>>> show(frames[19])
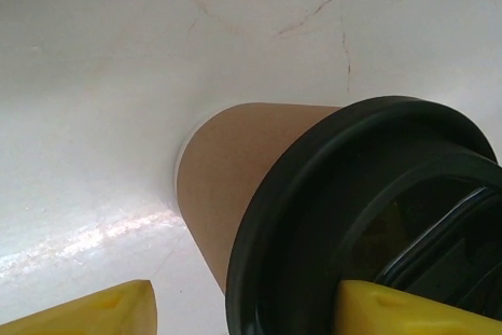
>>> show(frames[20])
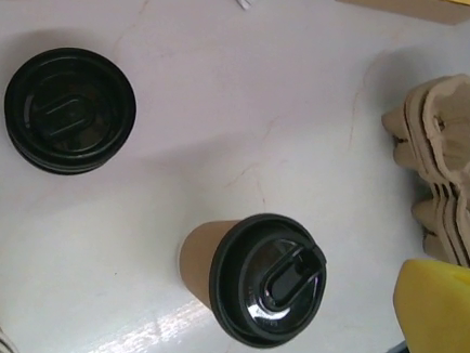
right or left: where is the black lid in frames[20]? left
